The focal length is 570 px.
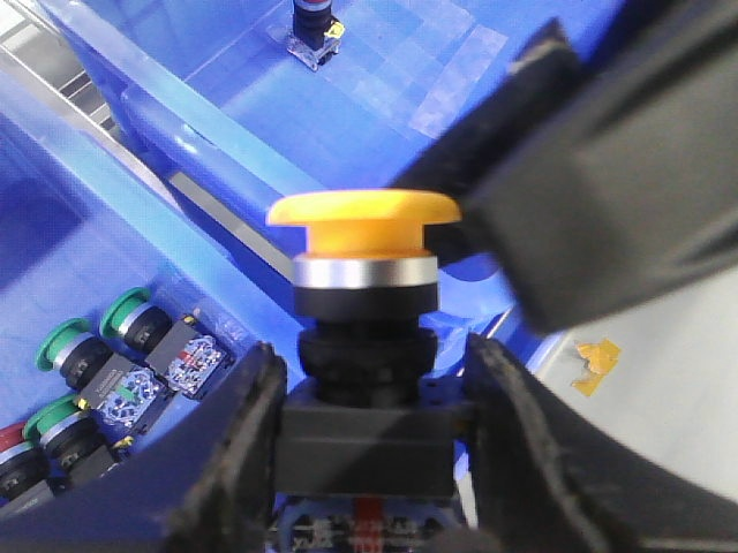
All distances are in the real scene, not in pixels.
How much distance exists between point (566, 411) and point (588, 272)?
0.023 meters

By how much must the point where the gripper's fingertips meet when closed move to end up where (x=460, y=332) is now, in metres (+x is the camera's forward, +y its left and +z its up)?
(0.139, -0.041, -0.003)

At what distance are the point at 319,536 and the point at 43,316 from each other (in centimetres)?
39.0

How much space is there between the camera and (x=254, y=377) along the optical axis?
0.105 meters

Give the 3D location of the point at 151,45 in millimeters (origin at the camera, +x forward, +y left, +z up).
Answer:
(409, 156, 148)

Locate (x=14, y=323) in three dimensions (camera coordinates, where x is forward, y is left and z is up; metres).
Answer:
(0.377, 0.234, -0.046)

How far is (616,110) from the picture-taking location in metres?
0.085

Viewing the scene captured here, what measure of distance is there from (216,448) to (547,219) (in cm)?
6.1

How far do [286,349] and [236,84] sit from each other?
1.014 feet

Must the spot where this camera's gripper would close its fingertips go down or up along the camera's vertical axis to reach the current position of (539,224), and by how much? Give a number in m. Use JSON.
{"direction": "up", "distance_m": 0.038}

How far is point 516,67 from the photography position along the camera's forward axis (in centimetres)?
12.9

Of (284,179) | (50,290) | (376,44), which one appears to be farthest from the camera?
(376,44)

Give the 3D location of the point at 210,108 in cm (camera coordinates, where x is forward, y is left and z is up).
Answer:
(26.3, 7.3, 6.6)

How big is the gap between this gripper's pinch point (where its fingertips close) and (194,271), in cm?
13.6

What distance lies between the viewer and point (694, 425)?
1105 millimetres

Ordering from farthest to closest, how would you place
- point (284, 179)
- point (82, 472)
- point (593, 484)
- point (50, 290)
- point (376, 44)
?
point (376, 44) → point (50, 290) → point (82, 472) → point (284, 179) → point (593, 484)

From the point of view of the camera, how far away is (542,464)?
0.257 feet

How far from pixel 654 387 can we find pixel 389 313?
3.955 feet

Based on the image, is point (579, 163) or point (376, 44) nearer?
point (579, 163)

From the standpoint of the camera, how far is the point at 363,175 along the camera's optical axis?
0.440m

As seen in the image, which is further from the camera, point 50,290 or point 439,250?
point 50,290

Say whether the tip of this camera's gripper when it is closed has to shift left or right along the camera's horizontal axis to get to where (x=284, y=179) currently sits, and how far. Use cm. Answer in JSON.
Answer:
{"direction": "left", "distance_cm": 3.7}

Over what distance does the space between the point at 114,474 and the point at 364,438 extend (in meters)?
0.036

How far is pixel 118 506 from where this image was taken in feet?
0.213

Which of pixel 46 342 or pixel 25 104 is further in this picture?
pixel 46 342

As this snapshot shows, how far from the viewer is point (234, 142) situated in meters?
0.255

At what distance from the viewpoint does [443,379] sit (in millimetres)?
119
